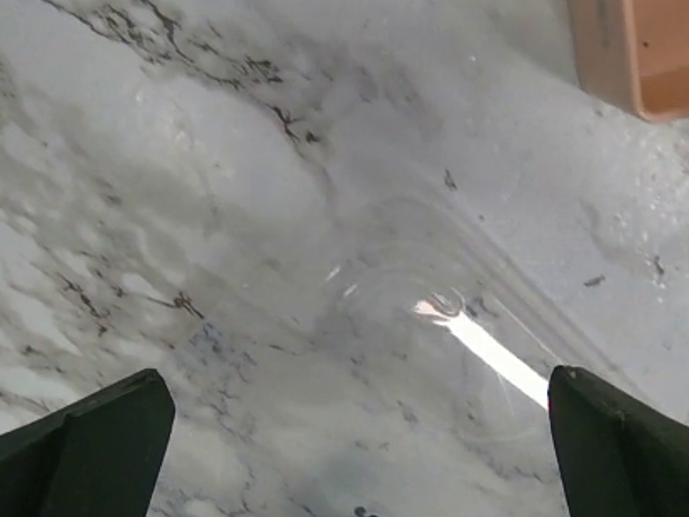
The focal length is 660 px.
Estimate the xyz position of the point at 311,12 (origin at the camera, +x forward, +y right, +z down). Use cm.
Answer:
(17.4, -0.8, -6.4)

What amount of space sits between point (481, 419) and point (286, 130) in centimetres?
11.3

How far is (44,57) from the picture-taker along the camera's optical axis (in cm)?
18.3

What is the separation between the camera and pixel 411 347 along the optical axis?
208 mm

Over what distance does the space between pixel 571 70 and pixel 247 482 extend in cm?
17.1

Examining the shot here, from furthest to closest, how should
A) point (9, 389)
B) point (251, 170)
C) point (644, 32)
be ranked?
point (9, 389)
point (251, 170)
point (644, 32)

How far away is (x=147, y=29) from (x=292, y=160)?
50mm

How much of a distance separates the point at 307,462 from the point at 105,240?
0.10 meters

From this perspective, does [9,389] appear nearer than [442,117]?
No

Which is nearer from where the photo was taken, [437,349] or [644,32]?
[644,32]

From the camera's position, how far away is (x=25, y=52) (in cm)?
18.3

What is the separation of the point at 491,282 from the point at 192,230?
9.1cm

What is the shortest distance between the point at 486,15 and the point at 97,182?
0.12 metres

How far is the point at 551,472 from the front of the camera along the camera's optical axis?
0.22 metres

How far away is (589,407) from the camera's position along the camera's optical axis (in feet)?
0.39

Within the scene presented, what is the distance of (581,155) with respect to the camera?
0.600 feet

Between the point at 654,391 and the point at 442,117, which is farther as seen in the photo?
the point at 654,391

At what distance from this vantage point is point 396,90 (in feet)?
0.59

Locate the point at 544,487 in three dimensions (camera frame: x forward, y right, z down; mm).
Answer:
(225, 72, 82)

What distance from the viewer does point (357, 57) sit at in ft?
0.58

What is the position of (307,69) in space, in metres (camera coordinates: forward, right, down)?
(0.180, -0.010, -0.050)

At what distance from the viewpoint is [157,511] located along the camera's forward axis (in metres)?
0.24

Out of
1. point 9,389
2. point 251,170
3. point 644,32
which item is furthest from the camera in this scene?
point 9,389
